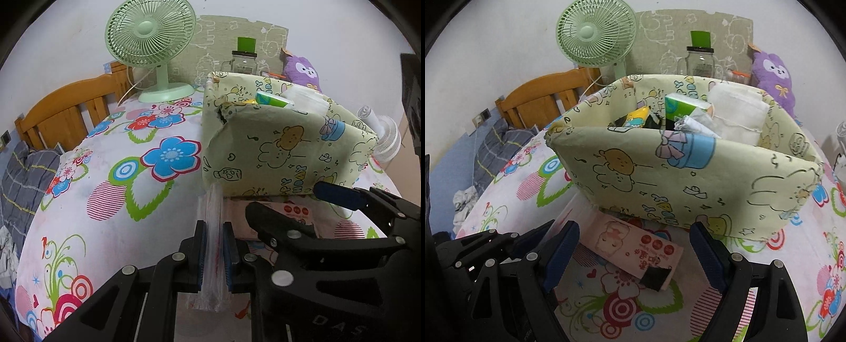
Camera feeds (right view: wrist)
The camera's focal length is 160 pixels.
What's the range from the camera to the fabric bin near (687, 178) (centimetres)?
about 8.6 centimetres
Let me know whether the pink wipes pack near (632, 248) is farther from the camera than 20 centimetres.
no
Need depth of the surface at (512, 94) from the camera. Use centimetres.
about 69.6 centimetres
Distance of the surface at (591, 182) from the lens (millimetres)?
about 126 millimetres
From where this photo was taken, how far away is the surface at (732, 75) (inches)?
about 12.7 inches
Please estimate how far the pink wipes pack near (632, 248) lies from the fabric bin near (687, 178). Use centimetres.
about 8.3 centimetres
